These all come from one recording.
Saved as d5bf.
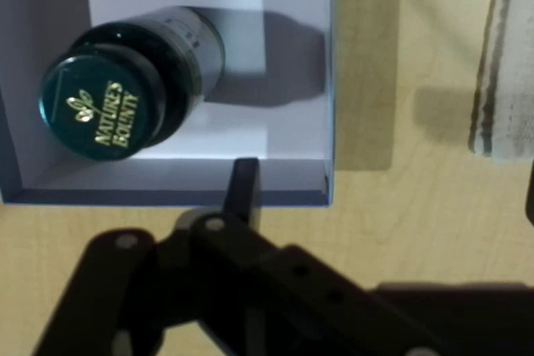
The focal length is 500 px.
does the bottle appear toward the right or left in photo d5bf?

Left.

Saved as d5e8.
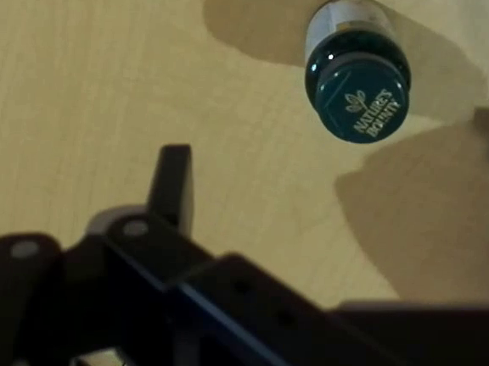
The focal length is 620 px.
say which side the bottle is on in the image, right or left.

Right.

